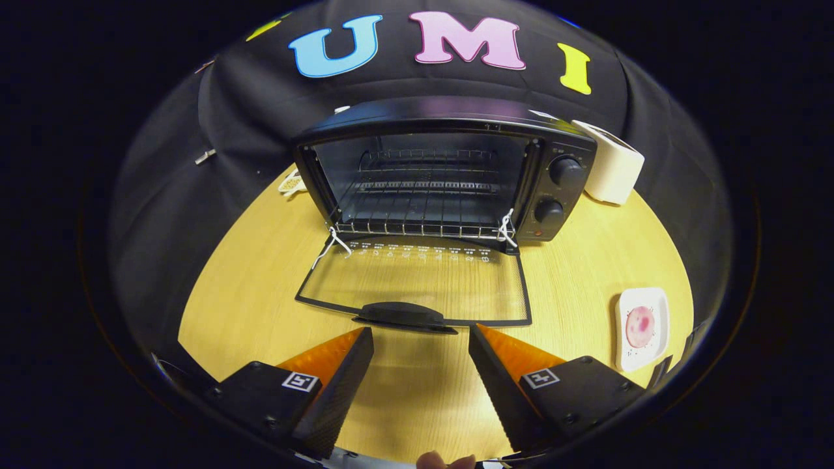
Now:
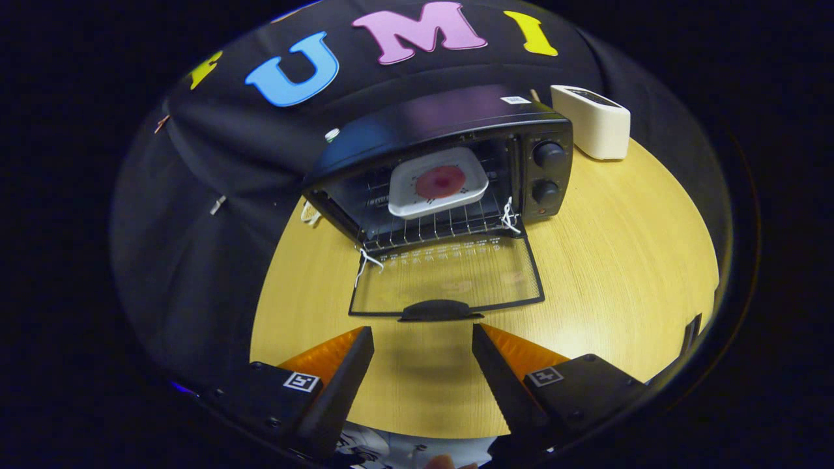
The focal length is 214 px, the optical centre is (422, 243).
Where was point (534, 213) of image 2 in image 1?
[529, 234]
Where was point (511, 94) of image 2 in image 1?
[537, 110]
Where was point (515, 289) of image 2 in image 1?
[496, 308]
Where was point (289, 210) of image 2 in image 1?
[269, 181]
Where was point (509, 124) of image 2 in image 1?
[536, 127]
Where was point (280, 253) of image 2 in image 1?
[244, 221]
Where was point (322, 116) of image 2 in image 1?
[336, 96]
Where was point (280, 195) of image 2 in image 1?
[266, 164]
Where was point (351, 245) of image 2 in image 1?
[321, 223]
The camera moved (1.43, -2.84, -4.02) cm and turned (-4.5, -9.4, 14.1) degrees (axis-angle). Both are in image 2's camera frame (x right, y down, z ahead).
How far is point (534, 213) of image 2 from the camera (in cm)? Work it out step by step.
Match in image 1: (529, 234)
Lens distortion: too large to triangulate
Depth ≈ 28.1 cm
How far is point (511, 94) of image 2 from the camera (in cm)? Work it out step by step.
Match in image 1: (537, 110)
Lens distortion: too large to triangulate
Depth ≈ 20.7 cm
